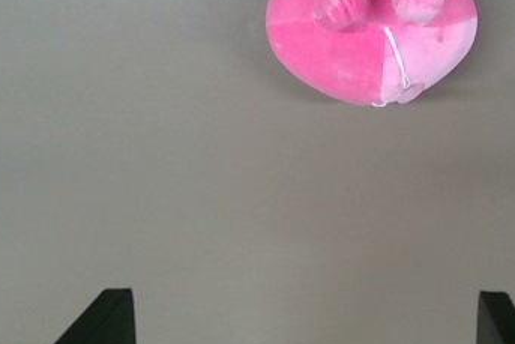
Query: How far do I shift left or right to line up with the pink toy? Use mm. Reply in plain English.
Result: Lining my fingers up with the pink toy takes a sideways move of 35 mm right.
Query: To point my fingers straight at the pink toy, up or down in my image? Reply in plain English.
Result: In this camera frame, the fingers aim at the pink toy once they move up.
